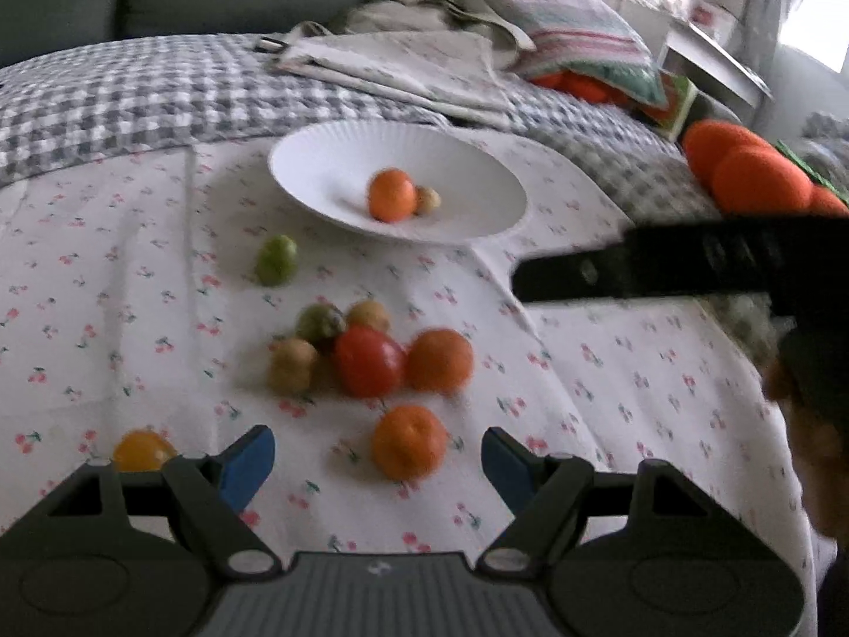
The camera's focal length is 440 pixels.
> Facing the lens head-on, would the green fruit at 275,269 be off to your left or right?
Right
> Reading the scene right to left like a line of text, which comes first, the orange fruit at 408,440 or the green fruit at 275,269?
The orange fruit
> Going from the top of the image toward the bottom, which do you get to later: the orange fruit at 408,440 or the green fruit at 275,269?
The orange fruit
